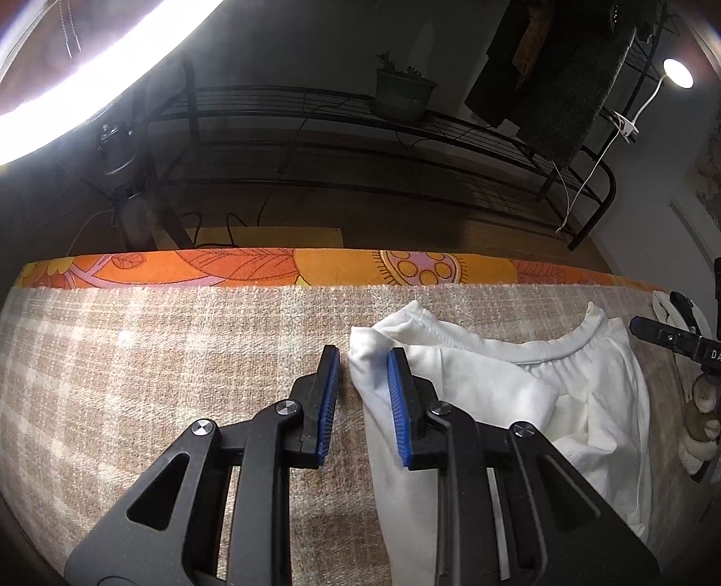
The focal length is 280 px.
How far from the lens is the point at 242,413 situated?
98 millimetres

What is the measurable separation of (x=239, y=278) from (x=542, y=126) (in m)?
0.66

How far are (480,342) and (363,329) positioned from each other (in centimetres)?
6.5

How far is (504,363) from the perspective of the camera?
128mm

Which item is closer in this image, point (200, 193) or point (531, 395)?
point (531, 395)

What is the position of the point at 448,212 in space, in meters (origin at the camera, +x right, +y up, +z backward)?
(0.257, 0.215, -0.773)

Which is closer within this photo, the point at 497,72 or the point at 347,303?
the point at 347,303

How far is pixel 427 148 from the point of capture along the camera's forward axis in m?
0.95

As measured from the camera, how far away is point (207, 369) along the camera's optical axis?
0.10 meters

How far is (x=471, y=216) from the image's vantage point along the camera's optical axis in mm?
797

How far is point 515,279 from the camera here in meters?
0.18

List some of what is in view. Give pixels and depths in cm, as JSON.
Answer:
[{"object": "big checked cloth", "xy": [157, 383], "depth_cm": 9.5}, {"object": "white shirt", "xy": [517, 397], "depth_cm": 11.8}]

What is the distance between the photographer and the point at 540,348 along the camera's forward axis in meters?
0.14

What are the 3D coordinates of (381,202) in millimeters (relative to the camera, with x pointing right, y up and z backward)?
(53, 222, -719)

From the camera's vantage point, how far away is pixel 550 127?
42.6cm

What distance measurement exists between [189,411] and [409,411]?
9.0cm

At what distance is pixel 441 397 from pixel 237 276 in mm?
120

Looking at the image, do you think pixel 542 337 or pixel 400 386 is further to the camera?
pixel 542 337
